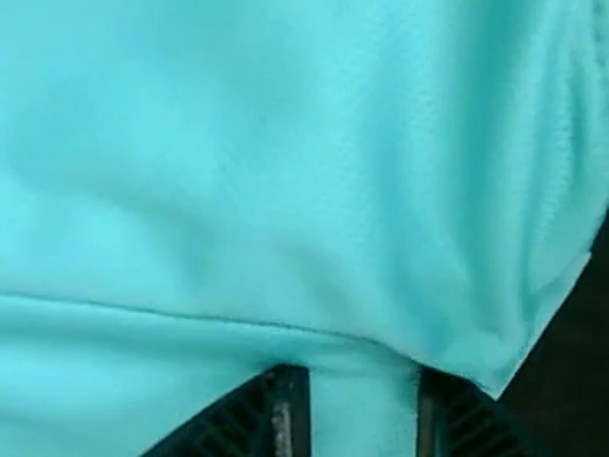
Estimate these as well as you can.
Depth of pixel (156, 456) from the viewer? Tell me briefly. Roughly 0.100 m from the viewpoint.
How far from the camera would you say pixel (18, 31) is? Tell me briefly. Estimated at 0.121 m.
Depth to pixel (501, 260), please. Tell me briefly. Maybe 0.116 m.
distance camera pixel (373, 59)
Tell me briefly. 0.114 m.
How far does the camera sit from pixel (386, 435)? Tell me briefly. 0.129 m.
